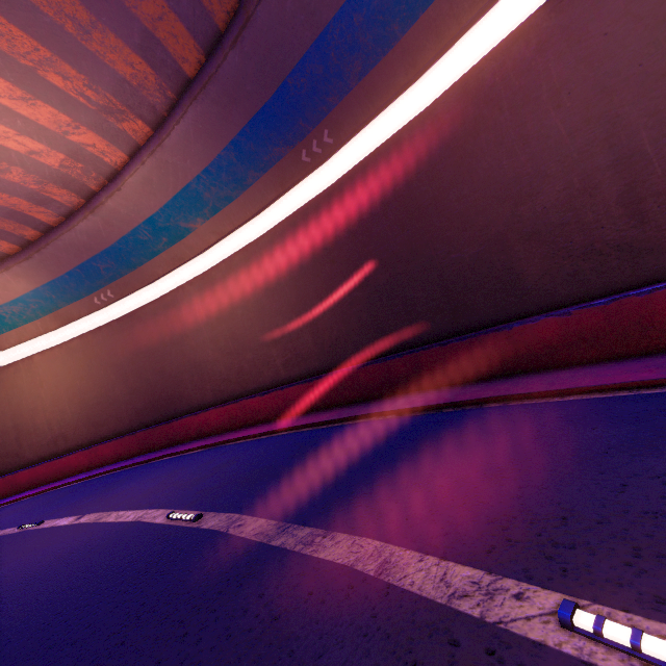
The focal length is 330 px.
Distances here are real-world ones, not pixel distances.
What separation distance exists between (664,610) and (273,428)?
11.5 meters

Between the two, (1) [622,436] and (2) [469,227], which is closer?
(1) [622,436]

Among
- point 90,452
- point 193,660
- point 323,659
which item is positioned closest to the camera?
point 323,659

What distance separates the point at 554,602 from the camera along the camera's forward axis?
2.49 meters

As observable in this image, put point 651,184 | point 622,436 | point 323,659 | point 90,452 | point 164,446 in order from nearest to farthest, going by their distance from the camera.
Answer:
point 323,659 < point 622,436 < point 651,184 < point 164,446 < point 90,452

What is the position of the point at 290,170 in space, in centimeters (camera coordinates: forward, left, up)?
(1207, 153, 590)

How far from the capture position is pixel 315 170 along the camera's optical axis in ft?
39.9

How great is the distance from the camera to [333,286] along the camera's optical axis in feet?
40.8

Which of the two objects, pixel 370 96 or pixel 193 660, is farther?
pixel 370 96

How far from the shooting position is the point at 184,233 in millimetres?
15305

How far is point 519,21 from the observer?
25.2 feet

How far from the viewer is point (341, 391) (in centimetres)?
1228

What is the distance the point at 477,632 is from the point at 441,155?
10.0 metres

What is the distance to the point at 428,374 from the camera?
1011 centimetres

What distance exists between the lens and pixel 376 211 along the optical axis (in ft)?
35.6

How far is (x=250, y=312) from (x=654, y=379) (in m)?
13.2

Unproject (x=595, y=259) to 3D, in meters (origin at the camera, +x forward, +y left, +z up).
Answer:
(7.36, -5.80, 1.62)

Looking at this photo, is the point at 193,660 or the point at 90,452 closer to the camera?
the point at 193,660

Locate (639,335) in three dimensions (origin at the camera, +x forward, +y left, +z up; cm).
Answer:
(668, -614, -5)

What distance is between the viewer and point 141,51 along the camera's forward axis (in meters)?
9.37

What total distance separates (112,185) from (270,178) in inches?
257

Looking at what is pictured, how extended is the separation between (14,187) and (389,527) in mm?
17387

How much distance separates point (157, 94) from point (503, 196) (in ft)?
35.9
